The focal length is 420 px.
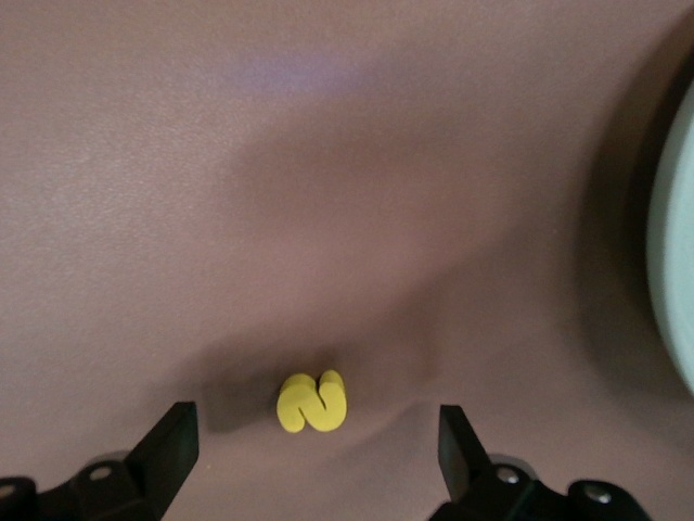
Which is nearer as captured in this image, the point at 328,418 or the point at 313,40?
the point at 313,40

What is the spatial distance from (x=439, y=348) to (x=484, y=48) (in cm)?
10.0

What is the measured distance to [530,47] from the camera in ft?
0.42

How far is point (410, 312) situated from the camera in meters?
0.15

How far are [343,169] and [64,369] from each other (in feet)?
0.40

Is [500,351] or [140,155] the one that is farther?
[500,351]

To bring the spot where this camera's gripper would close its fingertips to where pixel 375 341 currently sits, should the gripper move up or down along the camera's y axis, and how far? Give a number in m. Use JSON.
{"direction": "up", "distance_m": 0.031}

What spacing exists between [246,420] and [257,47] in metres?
0.13

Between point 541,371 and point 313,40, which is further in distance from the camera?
point 541,371

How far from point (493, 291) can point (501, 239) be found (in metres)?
0.02

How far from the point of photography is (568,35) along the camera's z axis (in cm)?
12.8

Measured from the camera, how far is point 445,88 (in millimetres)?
131

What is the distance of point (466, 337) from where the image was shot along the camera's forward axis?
151 mm

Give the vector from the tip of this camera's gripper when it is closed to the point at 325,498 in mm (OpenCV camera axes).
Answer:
(1, 34, 2)

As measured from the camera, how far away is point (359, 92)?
0.13 meters

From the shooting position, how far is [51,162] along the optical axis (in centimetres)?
13.0

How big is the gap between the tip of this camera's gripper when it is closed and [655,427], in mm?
132

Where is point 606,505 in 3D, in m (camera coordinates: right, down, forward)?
(0.057, 0.054, 0.092)

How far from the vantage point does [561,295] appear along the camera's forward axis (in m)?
0.15

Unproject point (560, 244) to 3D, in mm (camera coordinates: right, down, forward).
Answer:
(73, -6, 144)

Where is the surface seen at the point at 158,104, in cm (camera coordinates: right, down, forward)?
(-5.9, -4.8, 12.8)

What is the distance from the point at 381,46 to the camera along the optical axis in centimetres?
12.7

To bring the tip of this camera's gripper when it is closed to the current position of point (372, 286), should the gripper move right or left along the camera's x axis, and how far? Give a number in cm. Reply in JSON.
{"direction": "right", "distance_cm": 1.9}

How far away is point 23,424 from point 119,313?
0.06 meters

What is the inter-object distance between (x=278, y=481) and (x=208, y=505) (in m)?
0.03
